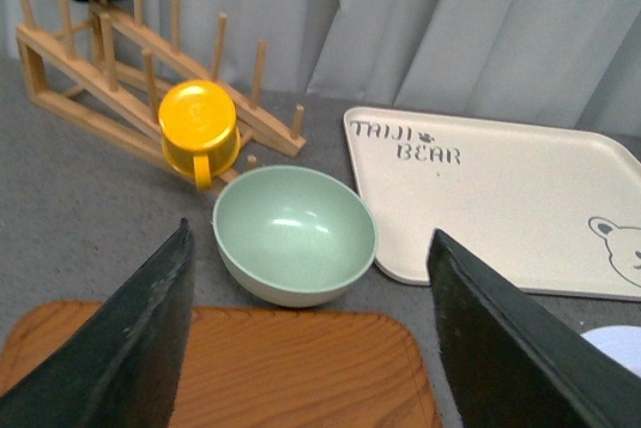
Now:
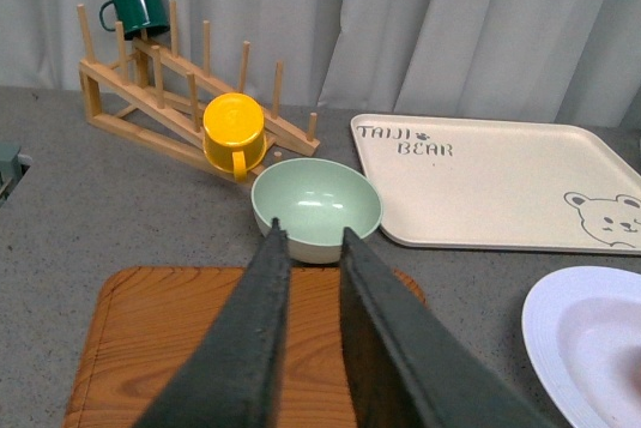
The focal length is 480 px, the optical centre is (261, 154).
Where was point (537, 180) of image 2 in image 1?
[556, 199]
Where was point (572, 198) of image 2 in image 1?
[597, 225]
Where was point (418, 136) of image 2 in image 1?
[421, 137]
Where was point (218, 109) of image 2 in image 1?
[178, 102]
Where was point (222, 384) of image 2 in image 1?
on the gripper
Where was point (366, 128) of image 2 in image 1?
[361, 124]
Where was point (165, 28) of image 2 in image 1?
out of view
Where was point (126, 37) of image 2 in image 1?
[78, 0]
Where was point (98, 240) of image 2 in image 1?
[19, 259]
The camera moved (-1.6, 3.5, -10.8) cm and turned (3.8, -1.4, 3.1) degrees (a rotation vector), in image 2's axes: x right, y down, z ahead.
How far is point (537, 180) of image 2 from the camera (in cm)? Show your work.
In image 1: (556, 199)
Lens distortion: small
Corrected for the turn = (556, 199) rotated by (-3.8, 1.4, -3.1) degrees = (578, 216)
Parallax in x = 578 - 537 = 41 px
Pixels from centre = 578 - 261 = 317 px
Depth = (focal length * move right - pixels from centre * move ahead) / parallax = (480 * (-1.6) - 317 * (-10.8)) / 41 = (-768 - (-3423.6)) / 41 = 2655.6 / 41 = 64.8 cm
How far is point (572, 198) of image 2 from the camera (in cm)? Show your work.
In image 1: (597, 225)
Lens distortion: small
Corrected for the turn = (597, 225) rotated by (-3.8, 1.4, -3.1) degrees = (623, 240)
Parallax in x = 623 - 572 = 51 px
Pixels from centre = 623 - 261 = 362 px
Depth = (focal length * move right - pixels from centre * move ahead) / parallax = (480 * (-1.6) - 362 * (-10.8)) / 51 = (-768 - (-3909.6)) / 51 = 3141.6 / 51 = 61.6 cm
